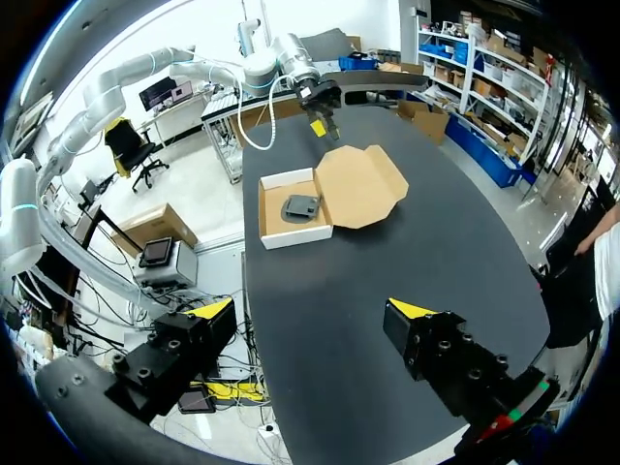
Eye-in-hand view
Query: Tell me which of pixel (x=340, y=371) and pixel (x=158, y=153) is more distant from the lens.
A. pixel (x=340, y=371) B. pixel (x=158, y=153)
Result: B
Query: Quick one: depth of pixel (x=397, y=92)?
A. 1014 centimetres B. 467 centimetres C. 99 centimetres D. 215 centimetres
Result: D
Query: Length of the straight line joining pixel (x=397, y=92) and pixel (x=227, y=200)?
A. 551 centimetres B. 805 centimetres C. 377 centimetres D. 258 centimetres
Result: D
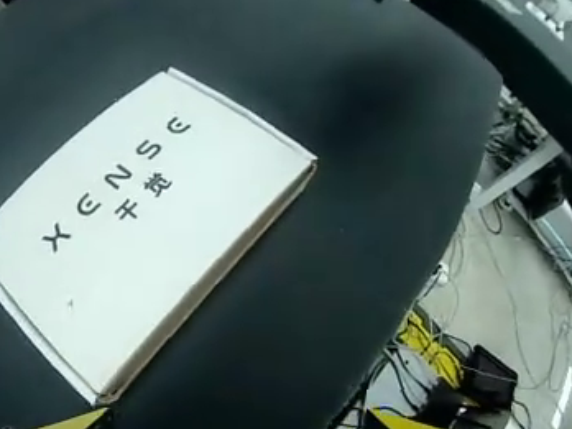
Query: Tell me which of pixel (x=199, y=110) and pixel (x=81, y=235) is more distant from the lens.
A. pixel (x=199, y=110) B. pixel (x=81, y=235)
Result: A
Query: Quick one: depth of pixel (x=101, y=66)?
A. 30 centimetres B. 16 centimetres C. 56 centimetres
Result: A
Query: Length of the straight line joining pixel (x=533, y=329) and pixel (x=199, y=110)?
A. 159 centimetres B. 60 centimetres C. 98 centimetres
Result: A
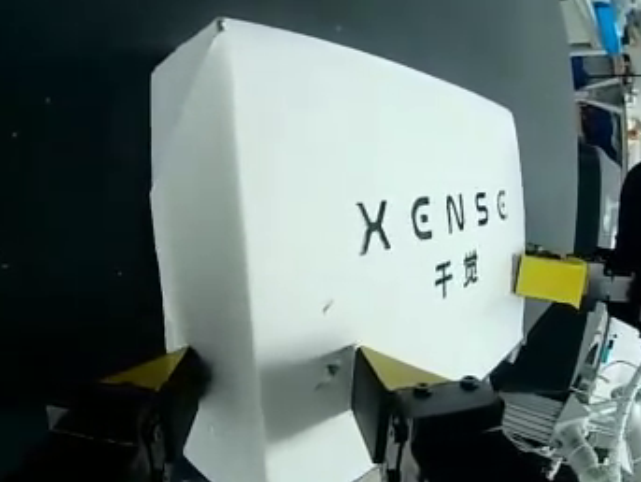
Query: Tell me which of pixel (x=114, y=234) and pixel (x=391, y=426) is more distant from the lens.
A. pixel (x=391, y=426) B. pixel (x=114, y=234)
Result: B
Query: Quick one: depth of pixel (x=6, y=234)?
A. 8 centimetres B. 15 centimetres C. 5 centimetres
Result: A
Query: Length of the straight line joining pixel (x=595, y=116) and pixel (x=559, y=432)?
A. 1398 centimetres B. 669 centimetres C. 320 centimetres D. 153 centimetres
Result: C
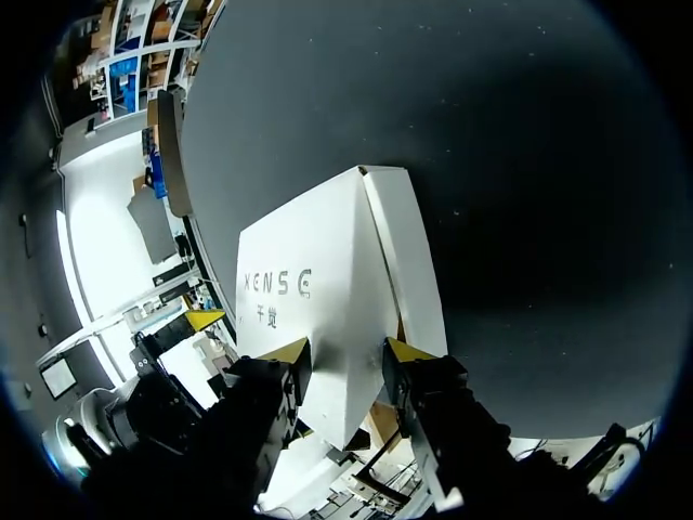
Query: Tell me which of pixel (x=303, y=170) and pixel (x=406, y=121) is more distant from the lens.
A. pixel (x=303, y=170) B. pixel (x=406, y=121)
Result: A
Query: Quick one: depth of pixel (x=249, y=207)?
A. 42 centimetres B. 29 centimetres C. 13 centimetres D. 20 centimetres
Result: B
Query: Length of the straight line joining pixel (x=249, y=207) and pixel (x=288, y=182)?
A. 7 centimetres B. 5 centimetres C. 11 centimetres
Result: C
